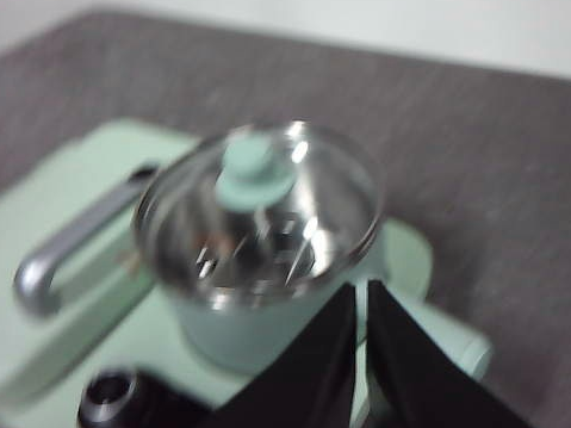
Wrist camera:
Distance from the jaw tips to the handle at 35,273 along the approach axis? 18.8 centimetres.
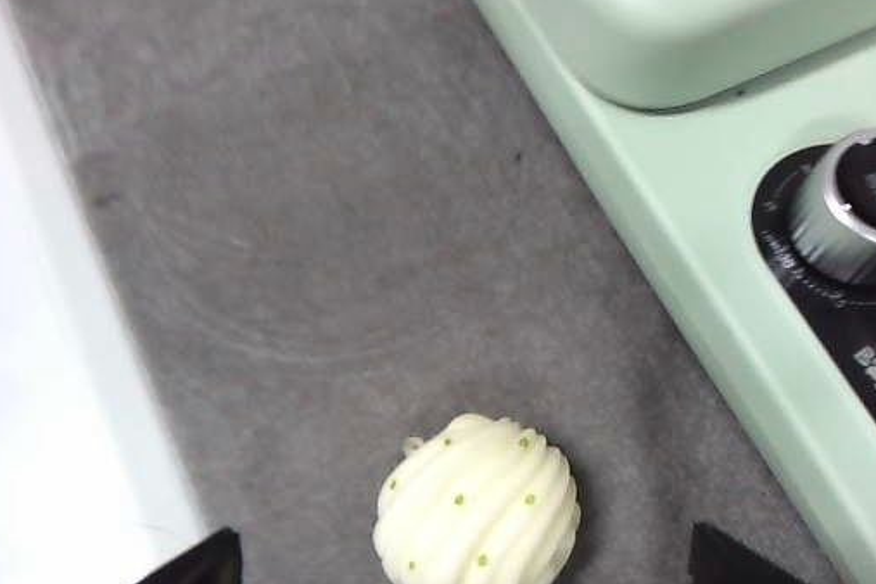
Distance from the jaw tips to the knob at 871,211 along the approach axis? 7.7 centimetres.
